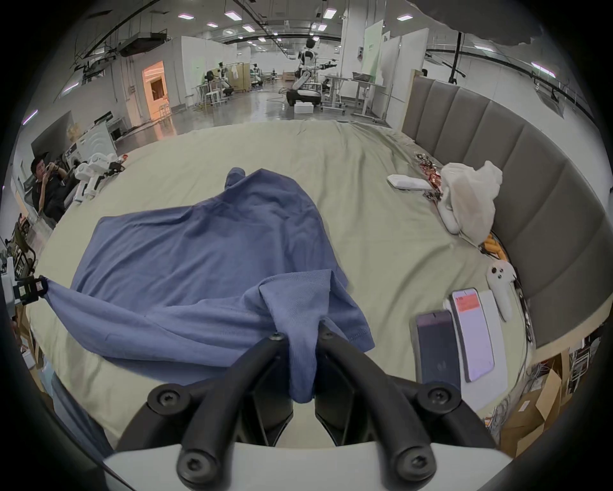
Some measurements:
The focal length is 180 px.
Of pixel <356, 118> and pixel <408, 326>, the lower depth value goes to pixel <408, 326>.
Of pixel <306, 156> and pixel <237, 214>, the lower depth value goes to pixel <237, 214>.
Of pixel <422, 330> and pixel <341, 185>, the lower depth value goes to pixel <422, 330>.
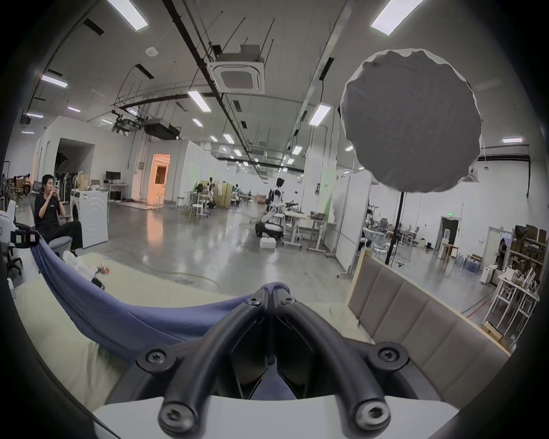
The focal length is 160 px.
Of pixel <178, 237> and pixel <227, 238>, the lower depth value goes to pixel <178, 237>.
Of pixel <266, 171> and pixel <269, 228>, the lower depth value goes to pixel <269, 228>.
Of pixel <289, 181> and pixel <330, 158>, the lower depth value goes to pixel <330, 158>.
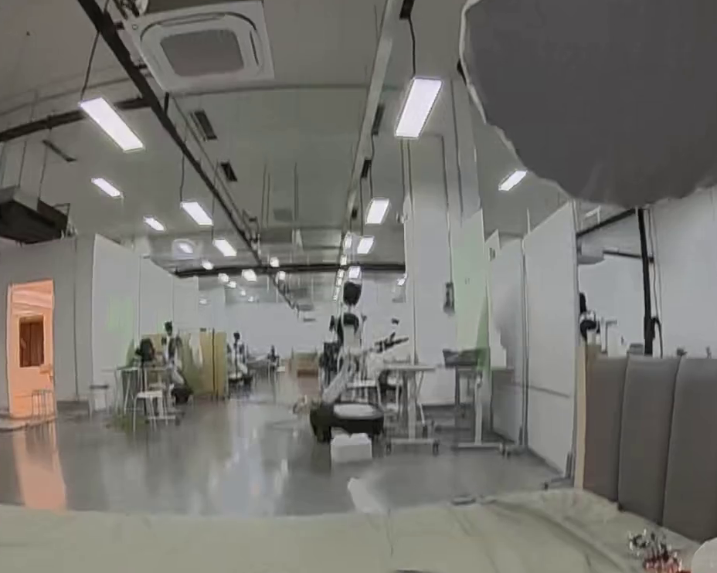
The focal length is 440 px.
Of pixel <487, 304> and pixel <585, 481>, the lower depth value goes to pixel <585, 481>.
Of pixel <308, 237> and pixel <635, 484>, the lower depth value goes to pixel <635, 484>.
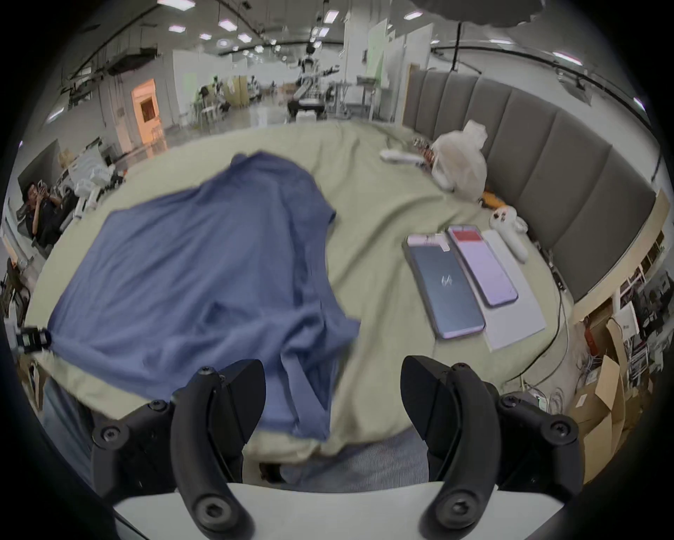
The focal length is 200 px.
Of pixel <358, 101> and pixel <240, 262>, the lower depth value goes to pixel <240, 262>.
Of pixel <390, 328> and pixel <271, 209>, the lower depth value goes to pixel <390, 328>.
